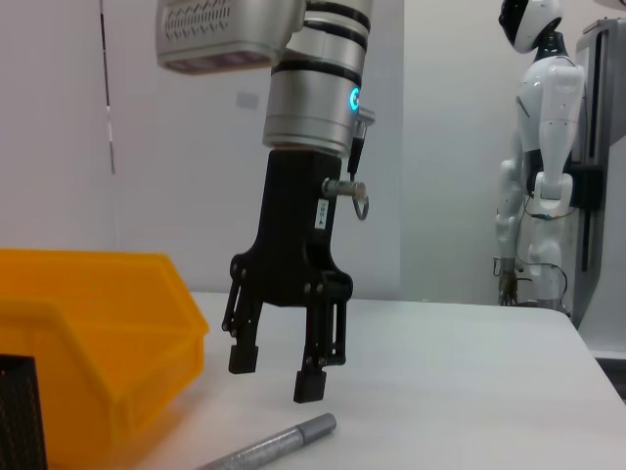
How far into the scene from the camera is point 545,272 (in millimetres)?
1717

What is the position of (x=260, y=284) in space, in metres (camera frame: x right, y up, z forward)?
(-0.030, -0.031, 0.394)

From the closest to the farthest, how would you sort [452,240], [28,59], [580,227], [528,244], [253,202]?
[28,59]
[253,202]
[580,227]
[528,244]
[452,240]

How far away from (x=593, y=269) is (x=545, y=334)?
1340mm

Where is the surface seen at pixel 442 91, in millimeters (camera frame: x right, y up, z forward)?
(528, 566, 2323)

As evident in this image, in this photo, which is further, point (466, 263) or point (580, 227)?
point (466, 263)

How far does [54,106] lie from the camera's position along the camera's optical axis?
2.294ft

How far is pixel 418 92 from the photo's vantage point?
234.3 centimetres

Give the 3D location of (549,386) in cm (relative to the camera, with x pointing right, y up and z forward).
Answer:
(20.4, -12.6, 50.7)

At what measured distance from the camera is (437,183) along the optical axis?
7.813ft

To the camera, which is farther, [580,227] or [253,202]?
[580,227]

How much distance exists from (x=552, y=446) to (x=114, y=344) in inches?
13.25

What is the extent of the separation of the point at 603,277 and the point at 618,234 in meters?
0.135

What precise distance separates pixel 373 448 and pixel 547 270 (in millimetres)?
1453

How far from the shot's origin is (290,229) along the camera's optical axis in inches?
15.09

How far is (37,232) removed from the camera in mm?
674

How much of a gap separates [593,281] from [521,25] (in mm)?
817

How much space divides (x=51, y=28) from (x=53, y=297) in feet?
1.181

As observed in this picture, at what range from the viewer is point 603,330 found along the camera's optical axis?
182.6 centimetres

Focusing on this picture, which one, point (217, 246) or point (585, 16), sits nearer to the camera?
point (217, 246)

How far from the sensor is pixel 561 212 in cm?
167.8

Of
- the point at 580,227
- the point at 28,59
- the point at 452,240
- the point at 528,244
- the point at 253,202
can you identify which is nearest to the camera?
the point at 28,59

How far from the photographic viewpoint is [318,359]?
0.378m
